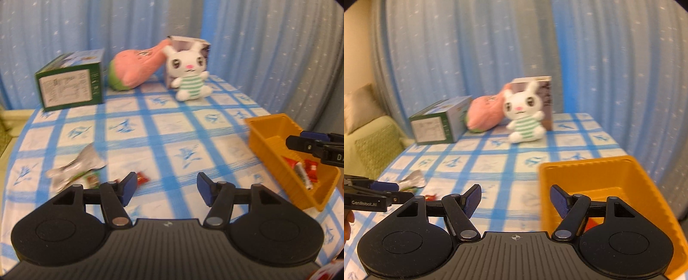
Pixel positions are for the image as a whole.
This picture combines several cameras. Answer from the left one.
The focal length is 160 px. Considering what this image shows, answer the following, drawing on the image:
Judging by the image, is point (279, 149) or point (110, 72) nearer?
point (279, 149)

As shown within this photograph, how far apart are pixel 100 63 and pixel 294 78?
111.4 centimetres

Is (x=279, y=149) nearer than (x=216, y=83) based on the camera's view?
Yes

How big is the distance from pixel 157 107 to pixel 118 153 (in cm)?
19.1

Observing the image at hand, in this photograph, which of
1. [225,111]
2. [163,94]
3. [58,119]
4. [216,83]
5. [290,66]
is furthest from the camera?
[290,66]

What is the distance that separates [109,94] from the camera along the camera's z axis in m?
0.48

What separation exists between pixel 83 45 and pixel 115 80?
0.37 m

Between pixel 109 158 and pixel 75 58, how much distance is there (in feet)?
1.15

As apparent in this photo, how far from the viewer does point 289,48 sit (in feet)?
2.15

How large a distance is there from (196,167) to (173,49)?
0.36 metres

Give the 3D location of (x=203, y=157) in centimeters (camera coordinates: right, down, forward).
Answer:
(7.2, 4.5, 32.3)

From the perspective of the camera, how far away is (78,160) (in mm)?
248

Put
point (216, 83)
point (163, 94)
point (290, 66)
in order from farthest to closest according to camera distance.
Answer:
1. point (290, 66)
2. point (216, 83)
3. point (163, 94)

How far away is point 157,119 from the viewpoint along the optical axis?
1.324ft

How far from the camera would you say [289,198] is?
24.9cm

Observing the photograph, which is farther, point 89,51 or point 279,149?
point 89,51

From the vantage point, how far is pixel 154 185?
0.26 metres

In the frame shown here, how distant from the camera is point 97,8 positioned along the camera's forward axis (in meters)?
0.52

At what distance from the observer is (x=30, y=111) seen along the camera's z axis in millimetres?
670

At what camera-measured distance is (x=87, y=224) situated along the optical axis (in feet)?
0.17

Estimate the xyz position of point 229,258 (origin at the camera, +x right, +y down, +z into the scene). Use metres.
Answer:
(0.020, 0.039, 0.038)

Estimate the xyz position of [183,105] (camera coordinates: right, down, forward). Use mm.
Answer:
(46, -92, 471)

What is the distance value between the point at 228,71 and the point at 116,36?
1.919 feet
